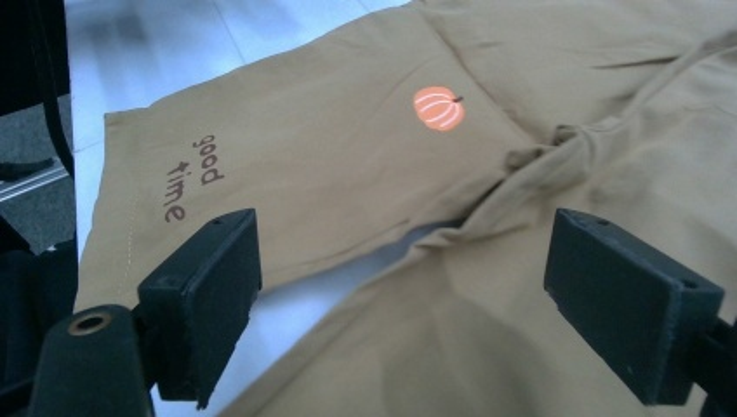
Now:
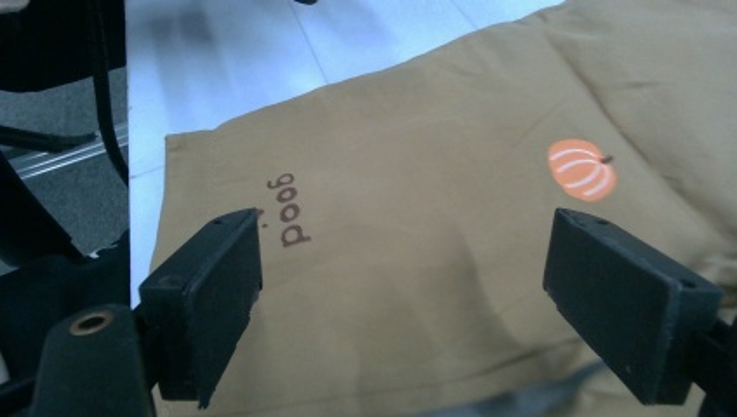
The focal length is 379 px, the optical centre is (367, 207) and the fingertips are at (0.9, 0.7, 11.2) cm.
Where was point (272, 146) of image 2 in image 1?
[196, 115]
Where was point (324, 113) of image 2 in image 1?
[240, 87]
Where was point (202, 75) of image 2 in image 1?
[136, 66]
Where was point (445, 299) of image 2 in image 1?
[330, 209]
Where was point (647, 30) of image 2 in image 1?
[498, 4]
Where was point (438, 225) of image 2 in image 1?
[326, 156]
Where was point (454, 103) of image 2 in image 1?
[344, 69]
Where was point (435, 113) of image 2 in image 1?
[329, 78]
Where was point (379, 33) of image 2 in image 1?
[288, 23]
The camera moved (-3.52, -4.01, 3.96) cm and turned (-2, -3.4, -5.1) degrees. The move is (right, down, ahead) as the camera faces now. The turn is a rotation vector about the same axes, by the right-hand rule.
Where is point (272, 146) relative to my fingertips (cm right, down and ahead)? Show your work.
In image 1: (196, 115)
Lens distortion: small
Without the rotation = (196, 115) rotated by (2, 3.4, 5.1) degrees = (230, 90)
Shift in y = 90 − 146 = -56 px
Pixels from centre = 90 − 207 = -117 px
Depth = (focal length × move down − pixels from centre × move ahead) ÷ shift = (379 × (-4.01) − (-117) × 3.96) ÷ (-56) = (-1519.79 − (-463.32)) ÷ (-56) = -1056.47 ÷ (-56) = 18.9 cm
Right of the camera = (x − centre x) × depth ÷ focal length = (272 − 367) × 18.9 ÷ 379 = -4.7 cm
Down from the camera = (y − centre y) × depth ÷ focal length = (146 − 207) × 18.9 ÷ 379 = -3.0 cm
From the fingertips = (right, down, depth) − fingertips = (-4.7, -3.0, 18.9) − (0.9, 0.7, 11.2) = (-5.6, -3.7, 7.7) cm
If I closed now, would that point be between the fingertips? no
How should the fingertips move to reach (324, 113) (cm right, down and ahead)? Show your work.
In image 1: (240, 87)
Lens distortion: small
Without the rotation = (240, 87) rotated by (2, 3.4, 5.1) degrees = (275, 65)
Shift in x = 275 − 324 = -49 px
Pixels from centre = 275 − 367 = -92 px
Depth = (focal length × move right − pixels from centre × move ahead) ÷ shift = (379 × (-3.52) − (-92) × 3.96) ÷ (-49) = (-1334.08 − (-364.32)) ÷ (-49) = -969.76 ÷ (-49) = 19.8 cm
Right of the camera = (x − centre x) × depth ÷ focal length = (324 − 367) × 19.8 ÷ 379 = -2.2 cm
Down from the camera = (y − centre y) × depth ÷ focal length = (113 − 207) × 19.8 ÷ 379 = -4.9 cm
From the fingertips = (right, down, depth) − fingertips = (-2.2, -4.9, 19.8) − (0.9, 0.7, 11.2) = (-3.1, -5.6, 8.6) cm
If I closed now, would that point be between the fingertips? no
